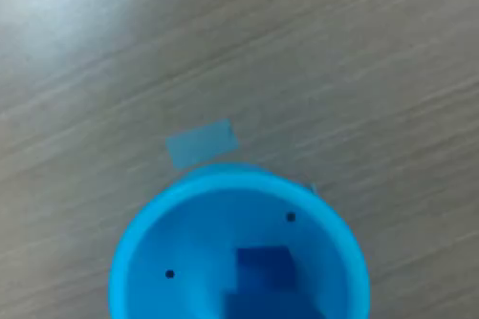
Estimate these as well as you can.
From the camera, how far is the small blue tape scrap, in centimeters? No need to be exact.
about 29 centimetres
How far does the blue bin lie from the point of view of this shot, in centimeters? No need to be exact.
about 29 centimetres
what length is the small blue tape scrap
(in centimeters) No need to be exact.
about 3 centimetres
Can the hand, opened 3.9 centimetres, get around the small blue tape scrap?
yes
